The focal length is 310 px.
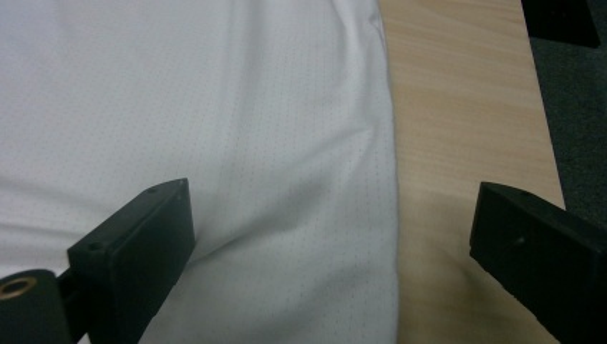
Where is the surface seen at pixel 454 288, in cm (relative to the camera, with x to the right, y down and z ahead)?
(5.2, 3.9, 10.5)

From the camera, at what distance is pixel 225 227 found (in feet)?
0.360

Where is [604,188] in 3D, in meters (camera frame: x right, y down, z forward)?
(0.937, 0.048, 0.956)

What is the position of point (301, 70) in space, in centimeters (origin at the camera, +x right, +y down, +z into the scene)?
(0.0, -4.8, 14.7)

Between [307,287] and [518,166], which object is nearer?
[307,287]

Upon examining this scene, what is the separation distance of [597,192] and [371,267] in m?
1.220

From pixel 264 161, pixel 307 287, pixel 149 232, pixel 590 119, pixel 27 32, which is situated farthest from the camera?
pixel 590 119

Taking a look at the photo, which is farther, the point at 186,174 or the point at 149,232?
the point at 186,174

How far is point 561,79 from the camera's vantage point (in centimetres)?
117.1

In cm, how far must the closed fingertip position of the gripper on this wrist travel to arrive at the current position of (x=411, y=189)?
3.5

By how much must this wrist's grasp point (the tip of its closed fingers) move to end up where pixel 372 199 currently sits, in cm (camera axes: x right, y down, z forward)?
(1.8, 0.2, 0.5)

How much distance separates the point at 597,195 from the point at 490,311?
1.190 metres

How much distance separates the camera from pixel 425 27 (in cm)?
16.6

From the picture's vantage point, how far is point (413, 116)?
13.8 cm

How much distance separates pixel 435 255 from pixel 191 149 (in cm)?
10.1

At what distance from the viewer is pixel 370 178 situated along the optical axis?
12.1 centimetres

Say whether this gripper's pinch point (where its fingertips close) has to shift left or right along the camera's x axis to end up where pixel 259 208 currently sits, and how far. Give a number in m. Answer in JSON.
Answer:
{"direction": "left", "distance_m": 0.025}

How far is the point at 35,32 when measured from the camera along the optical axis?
0.149 m

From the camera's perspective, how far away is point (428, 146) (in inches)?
5.15

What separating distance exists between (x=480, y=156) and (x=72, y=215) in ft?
0.522

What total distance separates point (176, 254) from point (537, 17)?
1678mm

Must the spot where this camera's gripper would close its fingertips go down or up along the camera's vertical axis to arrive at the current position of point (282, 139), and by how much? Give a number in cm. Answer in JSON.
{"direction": "up", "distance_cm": 2.2}

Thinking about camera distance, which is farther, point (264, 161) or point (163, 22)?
point (163, 22)

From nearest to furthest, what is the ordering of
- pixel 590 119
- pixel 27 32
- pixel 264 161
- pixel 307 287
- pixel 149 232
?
1. pixel 149 232
2. pixel 307 287
3. pixel 264 161
4. pixel 27 32
5. pixel 590 119

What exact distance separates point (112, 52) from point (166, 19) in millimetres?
32

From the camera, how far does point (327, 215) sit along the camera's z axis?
0.373 feet

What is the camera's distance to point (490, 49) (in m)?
0.161
